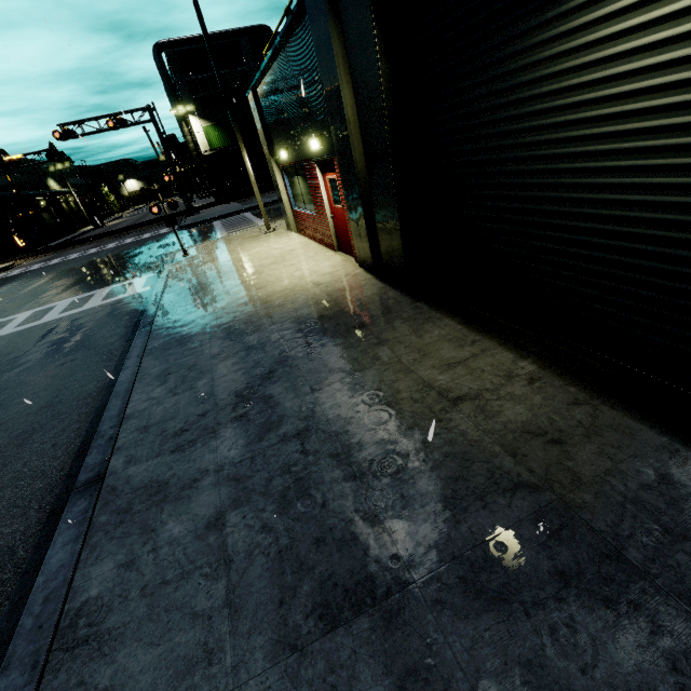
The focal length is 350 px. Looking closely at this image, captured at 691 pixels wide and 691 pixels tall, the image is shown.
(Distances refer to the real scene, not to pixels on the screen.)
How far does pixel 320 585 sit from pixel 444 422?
1.83 m

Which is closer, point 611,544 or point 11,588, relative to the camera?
point 611,544

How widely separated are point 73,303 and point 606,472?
53.0 feet

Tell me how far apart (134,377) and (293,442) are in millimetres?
3732

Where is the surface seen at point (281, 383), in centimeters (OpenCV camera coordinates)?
(-88, 53, 475)

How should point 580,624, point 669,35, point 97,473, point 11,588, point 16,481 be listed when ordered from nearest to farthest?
point 580,624
point 669,35
point 11,588
point 97,473
point 16,481

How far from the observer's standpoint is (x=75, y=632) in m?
2.53

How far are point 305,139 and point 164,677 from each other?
34.3ft

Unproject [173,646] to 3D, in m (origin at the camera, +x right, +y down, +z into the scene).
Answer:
(-1.15, 2.01, 2.31)

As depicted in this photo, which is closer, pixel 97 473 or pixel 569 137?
pixel 569 137

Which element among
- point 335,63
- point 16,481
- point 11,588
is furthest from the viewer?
point 335,63

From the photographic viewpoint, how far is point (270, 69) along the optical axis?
32.3 feet

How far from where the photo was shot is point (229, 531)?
117 inches

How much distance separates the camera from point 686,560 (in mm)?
2104

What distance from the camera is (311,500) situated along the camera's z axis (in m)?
3.05

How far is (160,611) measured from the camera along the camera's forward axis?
252 centimetres

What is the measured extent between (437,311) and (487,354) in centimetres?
145

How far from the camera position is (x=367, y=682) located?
1.95 metres

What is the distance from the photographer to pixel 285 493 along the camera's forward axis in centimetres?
317

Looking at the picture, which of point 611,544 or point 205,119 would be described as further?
point 205,119

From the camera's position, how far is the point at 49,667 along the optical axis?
2.37 meters

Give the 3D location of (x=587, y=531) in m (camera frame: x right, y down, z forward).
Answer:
(1.65, 1.27, 2.36)

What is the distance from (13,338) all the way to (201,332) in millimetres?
8201
